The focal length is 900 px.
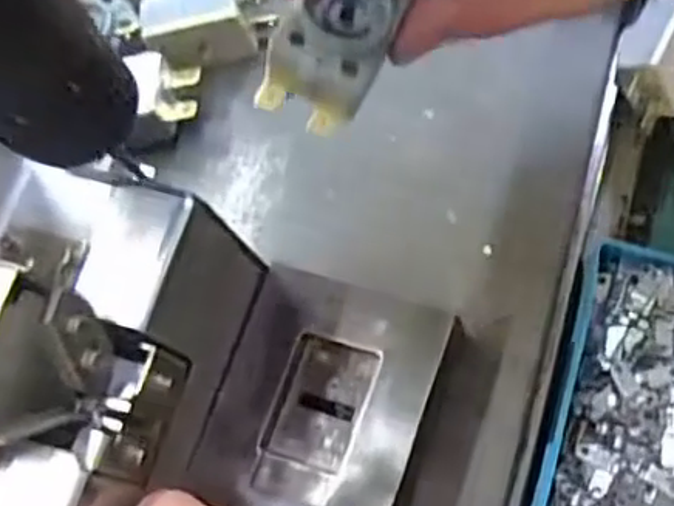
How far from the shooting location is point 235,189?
345mm

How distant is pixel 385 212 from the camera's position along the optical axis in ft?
1.069

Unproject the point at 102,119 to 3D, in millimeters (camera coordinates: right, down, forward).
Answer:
(-54, -31, 218)

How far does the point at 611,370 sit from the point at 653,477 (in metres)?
0.038

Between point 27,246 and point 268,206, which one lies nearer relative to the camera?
point 27,246

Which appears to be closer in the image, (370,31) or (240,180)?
(370,31)

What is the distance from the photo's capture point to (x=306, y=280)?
298 mm

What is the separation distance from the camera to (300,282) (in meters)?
0.299

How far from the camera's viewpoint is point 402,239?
321mm

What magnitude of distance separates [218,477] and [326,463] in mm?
34

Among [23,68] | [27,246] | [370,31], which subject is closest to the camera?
[23,68]

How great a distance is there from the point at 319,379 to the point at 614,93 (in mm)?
154

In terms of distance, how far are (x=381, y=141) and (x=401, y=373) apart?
98mm

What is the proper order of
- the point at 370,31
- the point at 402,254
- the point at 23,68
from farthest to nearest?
the point at 402,254 → the point at 370,31 → the point at 23,68

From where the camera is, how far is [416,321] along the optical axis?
283 mm

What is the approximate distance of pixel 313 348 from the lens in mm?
296

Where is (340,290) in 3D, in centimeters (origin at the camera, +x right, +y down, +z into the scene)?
(0.1, 1.2, 29.4)

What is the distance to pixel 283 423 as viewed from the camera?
0.291 meters

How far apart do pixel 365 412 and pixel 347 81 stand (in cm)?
10.3

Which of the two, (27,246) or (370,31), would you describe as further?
(27,246)

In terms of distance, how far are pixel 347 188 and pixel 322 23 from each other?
4.13 inches

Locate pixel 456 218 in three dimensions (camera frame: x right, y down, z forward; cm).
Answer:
(4.3, -1.2, 31.8)

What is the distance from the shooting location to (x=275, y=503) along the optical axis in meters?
0.276
